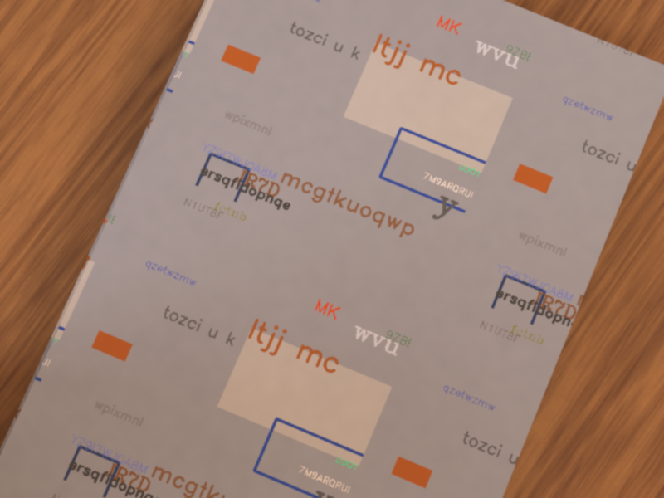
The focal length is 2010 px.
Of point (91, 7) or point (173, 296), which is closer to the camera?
point (173, 296)

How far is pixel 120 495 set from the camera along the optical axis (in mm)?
566

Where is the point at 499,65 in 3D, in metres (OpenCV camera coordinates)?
(0.049, -0.054, 0.592)

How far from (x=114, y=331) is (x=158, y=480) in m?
0.044

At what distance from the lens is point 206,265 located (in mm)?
579

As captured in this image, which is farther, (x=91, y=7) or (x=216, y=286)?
(x=91, y=7)

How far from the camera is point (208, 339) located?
0.575 meters

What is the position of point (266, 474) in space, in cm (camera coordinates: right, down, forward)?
(-1.8, 6.4, 56.7)

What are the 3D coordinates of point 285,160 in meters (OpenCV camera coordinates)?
(-0.014, -0.026, 0.586)

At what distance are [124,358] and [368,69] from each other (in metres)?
0.111

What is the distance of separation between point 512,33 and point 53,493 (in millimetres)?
189

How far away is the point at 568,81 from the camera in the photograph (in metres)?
0.591

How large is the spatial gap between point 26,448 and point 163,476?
0.130 feet

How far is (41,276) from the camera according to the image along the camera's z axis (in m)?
0.599

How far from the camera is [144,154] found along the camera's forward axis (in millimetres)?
586

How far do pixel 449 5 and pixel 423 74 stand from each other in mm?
23

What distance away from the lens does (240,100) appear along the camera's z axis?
0.589m

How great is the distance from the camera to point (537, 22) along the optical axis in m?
0.595

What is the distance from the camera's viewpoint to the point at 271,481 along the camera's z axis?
56.7 cm

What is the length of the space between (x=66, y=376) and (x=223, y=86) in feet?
0.316
